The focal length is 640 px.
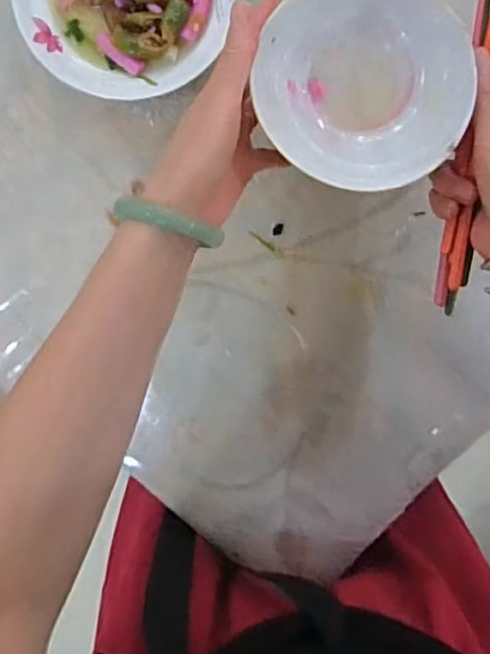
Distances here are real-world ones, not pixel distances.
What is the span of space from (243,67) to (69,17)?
203 mm

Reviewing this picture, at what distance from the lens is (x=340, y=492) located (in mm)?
592

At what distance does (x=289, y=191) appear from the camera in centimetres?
51.1

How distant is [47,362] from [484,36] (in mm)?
335

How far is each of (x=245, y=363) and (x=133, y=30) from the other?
0.284m

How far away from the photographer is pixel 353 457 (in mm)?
583

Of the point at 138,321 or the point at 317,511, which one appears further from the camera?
the point at 317,511

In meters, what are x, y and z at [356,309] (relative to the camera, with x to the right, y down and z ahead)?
(0.094, -0.020, 0.544)

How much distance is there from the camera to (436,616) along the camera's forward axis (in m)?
0.535

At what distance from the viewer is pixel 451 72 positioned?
0.366 m

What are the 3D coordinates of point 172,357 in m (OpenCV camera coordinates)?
(-0.058, 0.018, 0.549)

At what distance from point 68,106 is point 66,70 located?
0.035 m

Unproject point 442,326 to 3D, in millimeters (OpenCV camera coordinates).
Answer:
(163, -5, 536)

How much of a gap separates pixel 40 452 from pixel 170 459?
242 mm

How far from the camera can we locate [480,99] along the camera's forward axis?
1.220 ft

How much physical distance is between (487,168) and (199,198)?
17.6 cm

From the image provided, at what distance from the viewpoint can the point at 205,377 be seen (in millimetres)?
555

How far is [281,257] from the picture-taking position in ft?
1.742

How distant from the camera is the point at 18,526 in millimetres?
336
